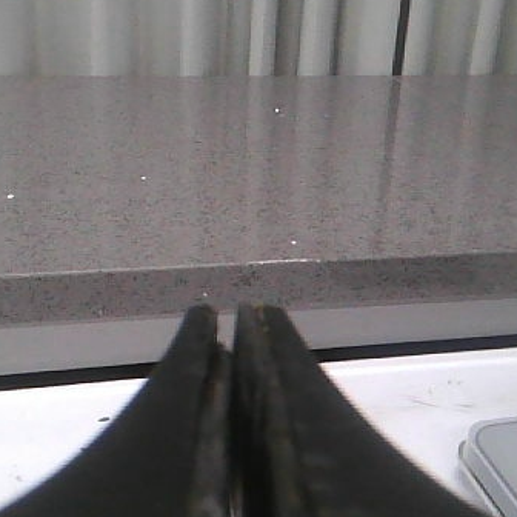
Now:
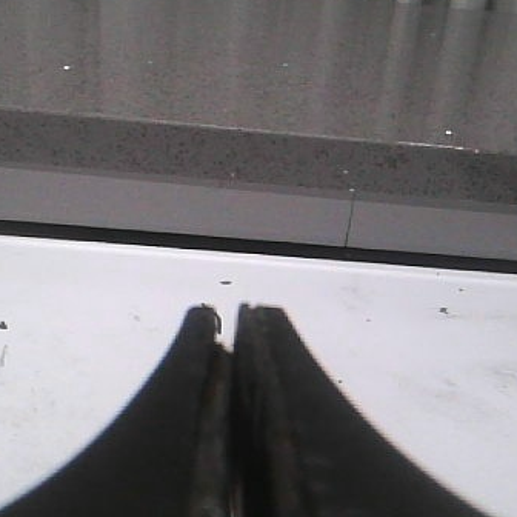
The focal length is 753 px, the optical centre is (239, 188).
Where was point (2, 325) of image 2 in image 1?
out of view
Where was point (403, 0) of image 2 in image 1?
[255, 73]
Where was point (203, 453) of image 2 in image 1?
on the gripper
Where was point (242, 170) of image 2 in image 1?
[108, 306]
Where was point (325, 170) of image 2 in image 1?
[186, 295]
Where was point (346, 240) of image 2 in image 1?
hidden
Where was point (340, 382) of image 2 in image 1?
hidden
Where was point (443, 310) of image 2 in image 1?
hidden
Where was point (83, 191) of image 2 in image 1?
out of view
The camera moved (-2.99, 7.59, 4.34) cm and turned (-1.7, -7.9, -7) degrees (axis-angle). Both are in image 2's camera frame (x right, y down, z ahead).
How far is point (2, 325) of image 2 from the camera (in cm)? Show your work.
In image 1: out of view, so can't triangulate
Estimated depth ~ 44.1 cm
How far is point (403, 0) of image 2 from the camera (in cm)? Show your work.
In image 1: (255, 73)
Lens distortion: small
With the camera's turn undone = (255, 73) rotated by (1.7, 7.9, 7) degrees = (376, 58)
Disparity in y = 58 - 0 = 58 px
Pixels from centre = 58 - 188 = -130 px
Depth = (focal length * move down - pixels from centre * move ahead) / disparity = (753 * 7.59 - (-130) * 4.34) / 58 = (5715.27 - (-564.2)) / 58 = 6279.47 / 58 = 108.3 cm
